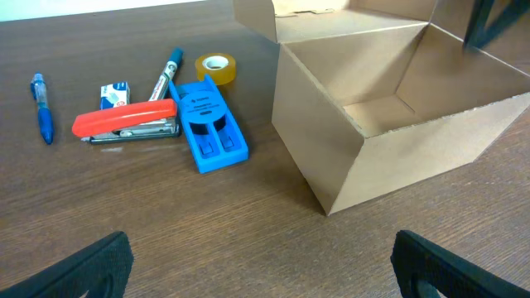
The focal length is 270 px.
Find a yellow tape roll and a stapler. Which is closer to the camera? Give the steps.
Yellow tape roll: pixel (216, 64), depth ≈ 37.3 cm
Stapler: pixel (144, 120), depth ≈ 27.4 cm
Depths: 27.4 < 37.3
Closer to the camera: stapler
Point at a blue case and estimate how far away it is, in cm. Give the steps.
Pixel: (214, 136)
Edge pixels: (184, 129), (230, 113)
Size in pixels = √((230 - 184)² + (129 - 113)²) = 49 px
Physical size ≈ 5.2 cm
Depth = focal length · physical size / size in pixels = 270 · 5.2 / 49 = 28.7 cm
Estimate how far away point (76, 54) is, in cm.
39.9
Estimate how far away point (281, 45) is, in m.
0.248
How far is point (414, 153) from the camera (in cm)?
21.6
